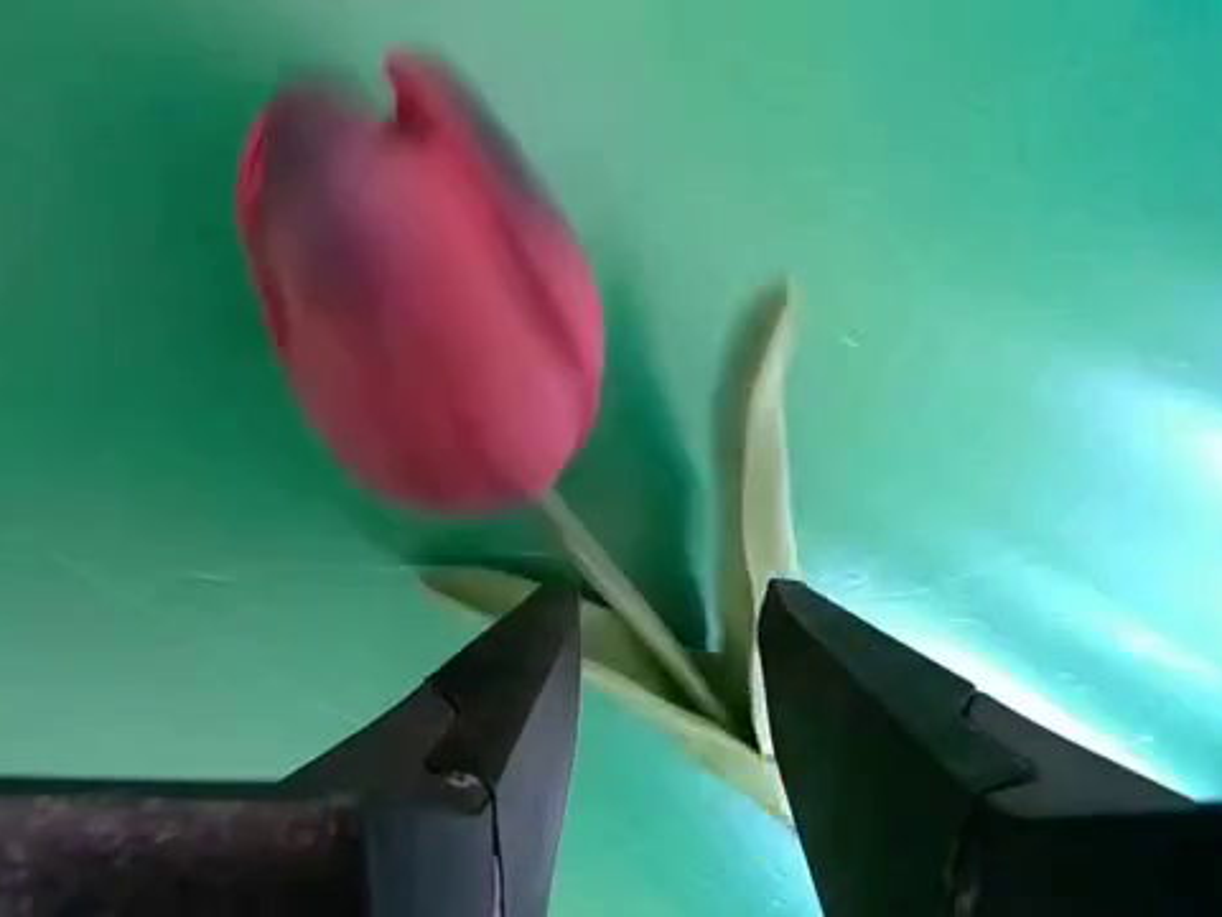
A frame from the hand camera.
How much jaw opening does the maroon tulip require? (in centimetres)
Answer: 3.9
At what distance from the camera does the maroon tulip appear? (in centimetres)
Answer: 9.1
